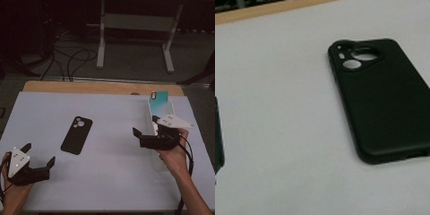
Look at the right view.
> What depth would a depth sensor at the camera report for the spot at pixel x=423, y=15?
39.4 centimeters
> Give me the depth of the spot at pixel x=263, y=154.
21.9 centimeters
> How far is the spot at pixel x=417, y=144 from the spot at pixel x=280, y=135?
10.2 centimeters
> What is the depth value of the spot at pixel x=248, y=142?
22.9 centimeters
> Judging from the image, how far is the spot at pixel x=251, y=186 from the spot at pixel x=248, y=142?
4.2 centimeters
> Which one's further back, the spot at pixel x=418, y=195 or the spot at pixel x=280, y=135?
the spot at pixel x=280, y=135
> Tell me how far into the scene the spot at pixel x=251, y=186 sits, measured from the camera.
19.7 centimeters
